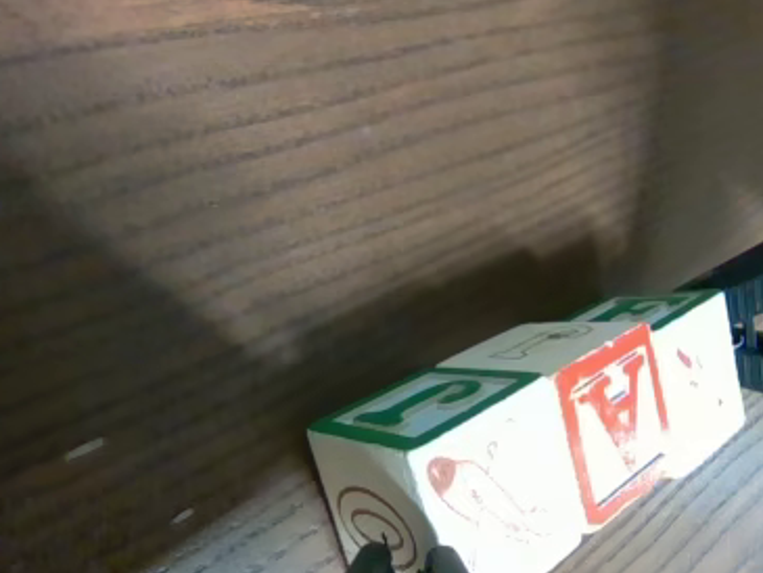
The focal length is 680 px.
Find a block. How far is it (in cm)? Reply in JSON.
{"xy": [442, 456], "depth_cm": 9.6}
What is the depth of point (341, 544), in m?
0.117
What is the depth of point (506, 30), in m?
0.145
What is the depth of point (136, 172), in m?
0.098
